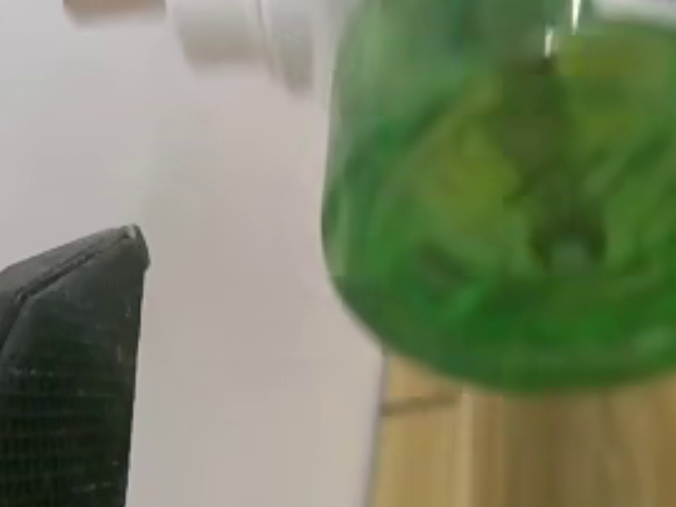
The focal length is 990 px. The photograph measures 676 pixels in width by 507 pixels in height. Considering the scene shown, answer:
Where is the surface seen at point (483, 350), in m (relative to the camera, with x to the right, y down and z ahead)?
(0.014, 0.009, 0.096)

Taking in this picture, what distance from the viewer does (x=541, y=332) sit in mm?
94

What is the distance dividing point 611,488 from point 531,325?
287 mm

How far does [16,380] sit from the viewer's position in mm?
76

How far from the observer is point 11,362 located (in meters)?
0.077

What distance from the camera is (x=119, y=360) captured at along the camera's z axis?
9.7 cm

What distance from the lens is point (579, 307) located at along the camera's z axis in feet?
0.302

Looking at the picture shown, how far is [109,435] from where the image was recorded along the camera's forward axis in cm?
9.0

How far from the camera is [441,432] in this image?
0.431 m

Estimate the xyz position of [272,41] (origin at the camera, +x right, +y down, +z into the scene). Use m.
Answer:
(-0.008, -0.027, 0.125)

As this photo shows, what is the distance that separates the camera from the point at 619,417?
0.375 meters

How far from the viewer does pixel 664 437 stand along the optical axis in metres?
0.357

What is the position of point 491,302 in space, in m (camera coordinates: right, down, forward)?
(0.015, 0.005, 0.094)
